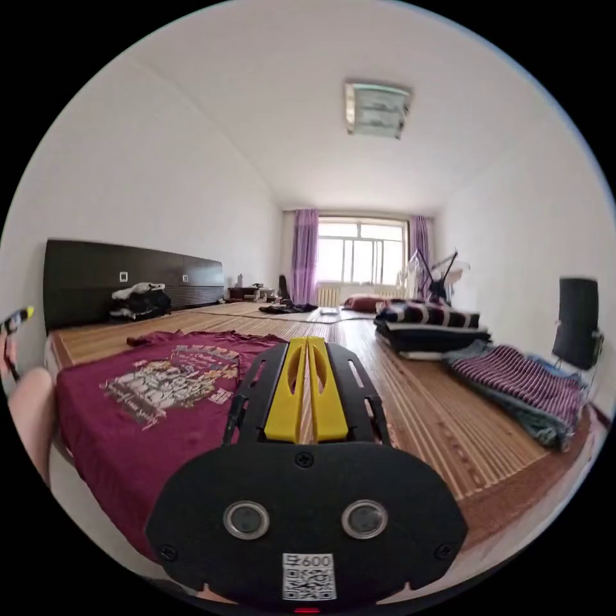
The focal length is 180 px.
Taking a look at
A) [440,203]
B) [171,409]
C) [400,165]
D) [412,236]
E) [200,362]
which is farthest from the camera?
[412,236]

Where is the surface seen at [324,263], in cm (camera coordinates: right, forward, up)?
(55.5, 548.2, 168.8)

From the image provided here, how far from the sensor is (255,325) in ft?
4.03

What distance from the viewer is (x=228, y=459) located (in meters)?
0.04

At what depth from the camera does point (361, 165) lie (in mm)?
2789

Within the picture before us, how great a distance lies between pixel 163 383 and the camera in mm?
420

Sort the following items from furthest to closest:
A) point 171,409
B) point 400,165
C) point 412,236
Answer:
point 412,236 → point 400,165 → point 171,409

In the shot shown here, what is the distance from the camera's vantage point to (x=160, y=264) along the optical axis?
5.558 ft

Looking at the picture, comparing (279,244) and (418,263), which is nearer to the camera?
(418,263)

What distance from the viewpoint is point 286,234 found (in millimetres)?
5384

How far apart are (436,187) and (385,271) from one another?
2838 millimetres

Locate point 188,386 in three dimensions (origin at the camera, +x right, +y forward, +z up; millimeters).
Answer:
(-343, 435, -202)

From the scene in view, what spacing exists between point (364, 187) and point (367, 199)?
22.61 inches

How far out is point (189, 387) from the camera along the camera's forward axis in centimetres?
43.2

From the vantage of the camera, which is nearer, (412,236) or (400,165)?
(400,165)

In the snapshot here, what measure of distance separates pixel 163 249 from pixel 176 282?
47.0cm

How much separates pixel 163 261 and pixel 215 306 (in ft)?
2.95

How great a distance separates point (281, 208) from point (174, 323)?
17.153 ft

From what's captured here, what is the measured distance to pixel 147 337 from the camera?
0.75 meters

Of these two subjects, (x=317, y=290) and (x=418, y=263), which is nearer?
(x=418, y=263)

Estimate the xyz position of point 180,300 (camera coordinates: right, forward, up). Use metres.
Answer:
(-1.682, 2.048, 0.220)

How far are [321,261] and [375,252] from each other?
171.6 centimetres

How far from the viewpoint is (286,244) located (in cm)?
543.6
